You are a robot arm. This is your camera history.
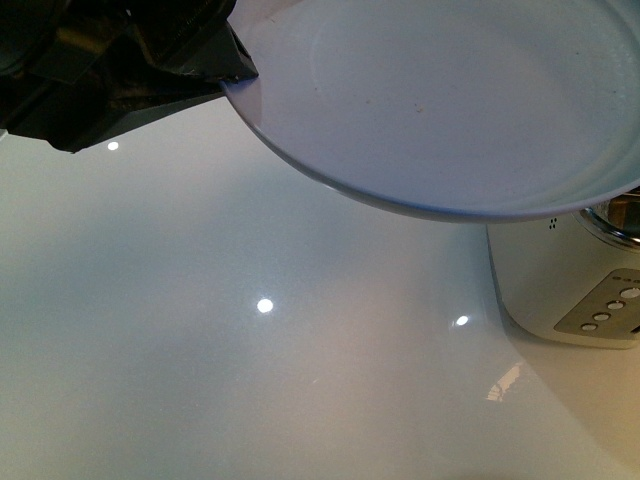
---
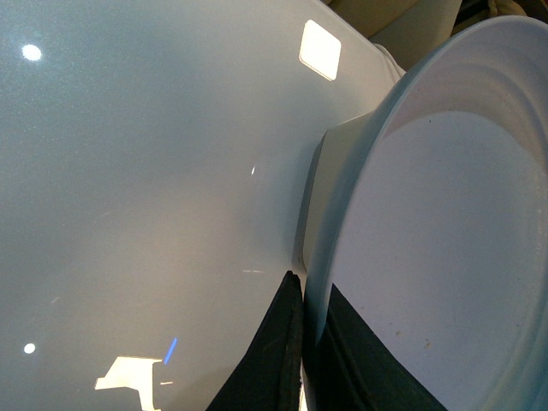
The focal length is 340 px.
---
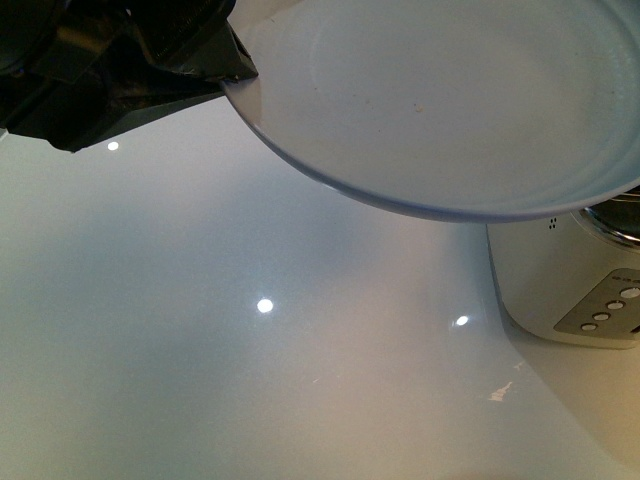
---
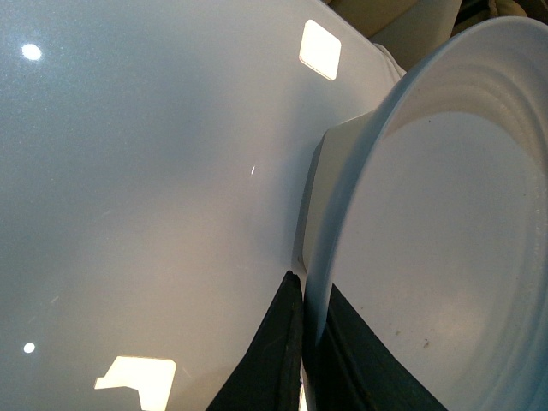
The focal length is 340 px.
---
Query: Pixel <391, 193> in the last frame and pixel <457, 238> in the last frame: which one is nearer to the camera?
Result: Pixel <391, 193> in the last frame
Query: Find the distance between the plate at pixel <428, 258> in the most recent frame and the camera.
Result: 14.1 centimeters
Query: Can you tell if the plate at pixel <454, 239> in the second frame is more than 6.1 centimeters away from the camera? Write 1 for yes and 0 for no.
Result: 1
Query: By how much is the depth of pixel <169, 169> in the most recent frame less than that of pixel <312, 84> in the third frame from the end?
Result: 15.0 centimeters
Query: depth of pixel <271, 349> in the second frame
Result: 6.9 centimeters
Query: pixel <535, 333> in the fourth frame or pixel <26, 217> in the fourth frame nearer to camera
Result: Pixel <535, 333> in the fourth frame
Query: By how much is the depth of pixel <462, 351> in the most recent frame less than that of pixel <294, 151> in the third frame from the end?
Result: 34.9 centimeters
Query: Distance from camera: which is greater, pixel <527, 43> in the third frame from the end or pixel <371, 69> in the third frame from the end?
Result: Pixel <371, 69> in the third frame from the end
